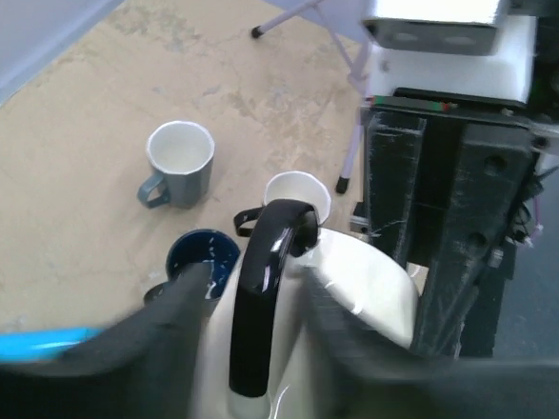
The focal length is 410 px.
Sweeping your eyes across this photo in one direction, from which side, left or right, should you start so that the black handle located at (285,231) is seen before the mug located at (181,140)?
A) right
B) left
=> A)
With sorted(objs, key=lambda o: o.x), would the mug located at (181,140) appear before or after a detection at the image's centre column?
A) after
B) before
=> B)
